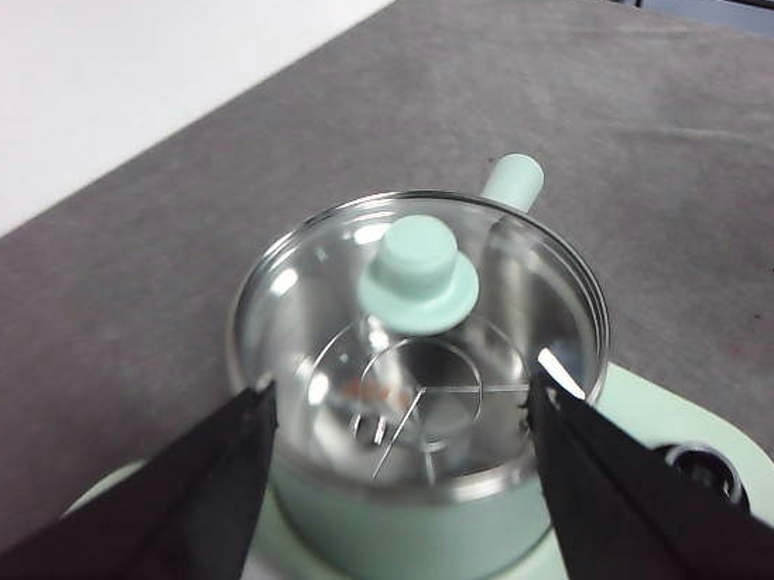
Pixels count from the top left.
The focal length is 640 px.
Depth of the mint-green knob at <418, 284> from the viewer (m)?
0.247 m from the camera.
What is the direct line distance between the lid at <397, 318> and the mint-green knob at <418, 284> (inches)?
Roughly 0.7 in.
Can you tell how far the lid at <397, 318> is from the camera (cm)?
The camera is 25.2 cm from the lid at <397, 318>.
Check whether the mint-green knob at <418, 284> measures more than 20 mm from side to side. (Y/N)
Y
